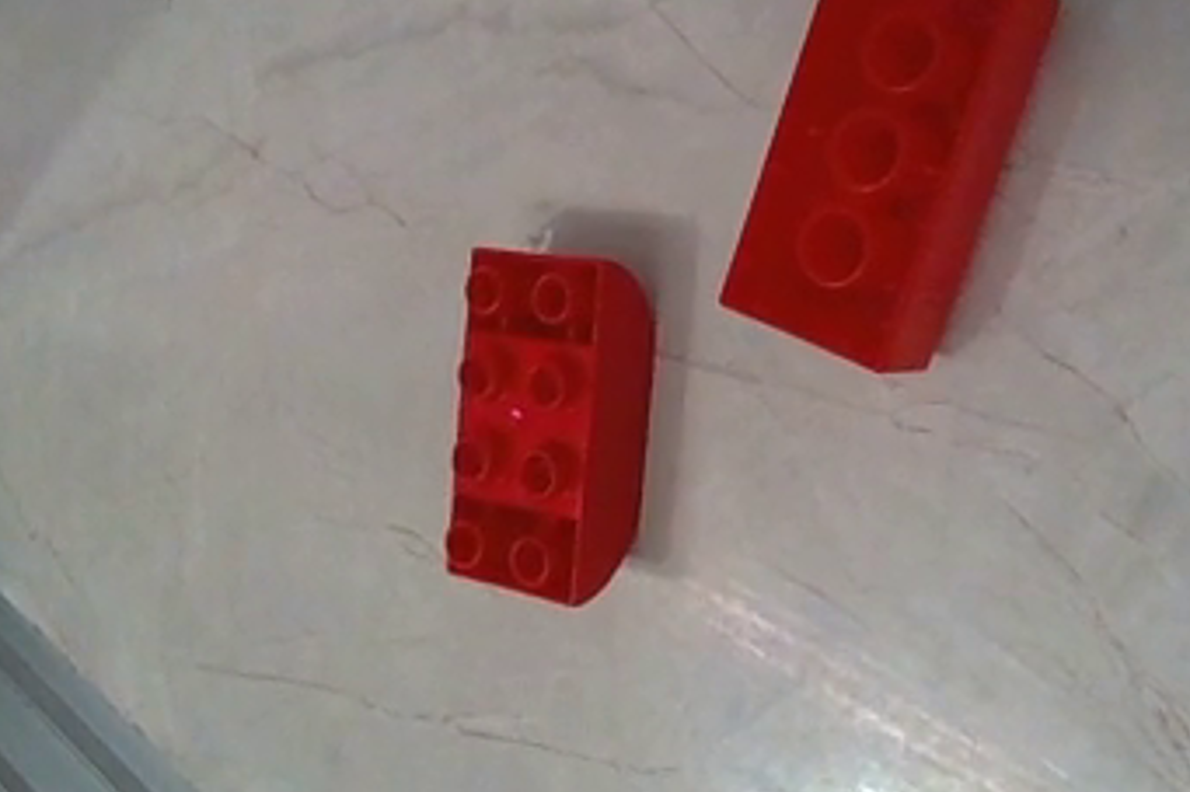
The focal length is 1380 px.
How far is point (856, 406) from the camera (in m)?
0.239
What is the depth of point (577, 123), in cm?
27.3
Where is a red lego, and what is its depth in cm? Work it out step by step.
Pixel: (926, 40)
Endpoints: (783, 113), (997, 187)
Size in the image = √((997 - 783)² + (187 - 113)²) = 226 px
True size ≈ 3.6 cm
Distance = focal length · true size / size in the image = 1380 · 3.6 / 226 = 22.0 cm
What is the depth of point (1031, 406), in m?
0.222
